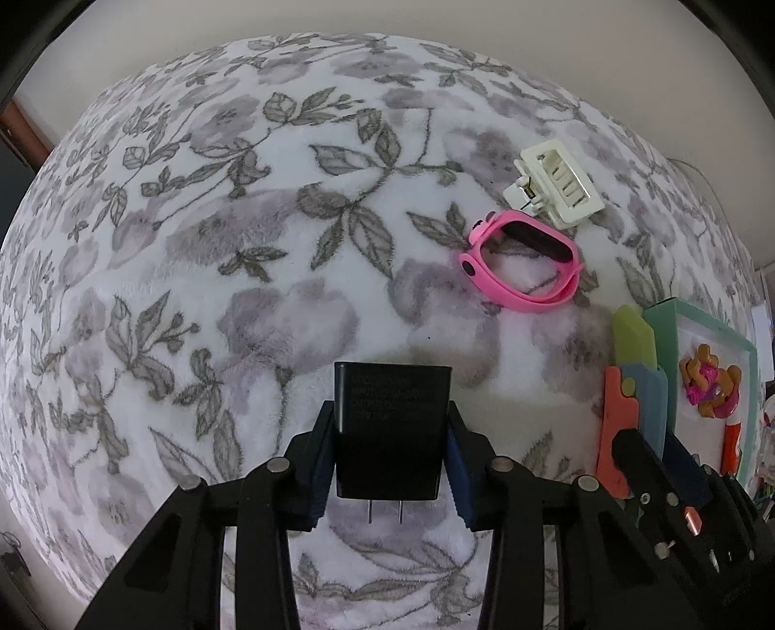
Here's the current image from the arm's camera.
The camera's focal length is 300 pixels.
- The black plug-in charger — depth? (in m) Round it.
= 0.10
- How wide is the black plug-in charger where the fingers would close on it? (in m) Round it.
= 0.04
